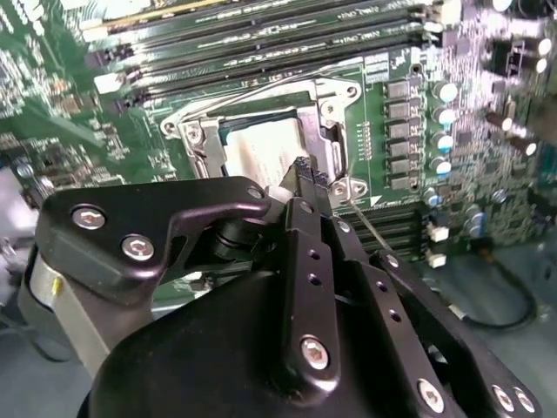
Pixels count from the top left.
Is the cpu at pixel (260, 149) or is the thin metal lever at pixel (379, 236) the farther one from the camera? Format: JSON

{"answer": "thin metal lever"}

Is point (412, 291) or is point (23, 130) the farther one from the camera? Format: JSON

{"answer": "point (23, 130)"}

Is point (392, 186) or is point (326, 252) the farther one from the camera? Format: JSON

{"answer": "point (392, 186)"}

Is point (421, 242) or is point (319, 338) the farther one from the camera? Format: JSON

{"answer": "point (421, 242)"}

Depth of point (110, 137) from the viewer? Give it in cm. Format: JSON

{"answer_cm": 18.1}

